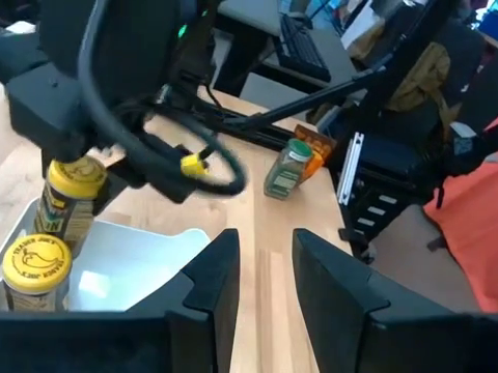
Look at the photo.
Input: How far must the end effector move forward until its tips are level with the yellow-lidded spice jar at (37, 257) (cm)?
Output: 13.6 centimetres.
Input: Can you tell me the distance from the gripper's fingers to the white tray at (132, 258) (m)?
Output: 0.349 metres.
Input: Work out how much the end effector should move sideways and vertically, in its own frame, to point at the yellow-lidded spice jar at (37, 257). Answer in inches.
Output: 6.6 inches left / 3.4 inches down.
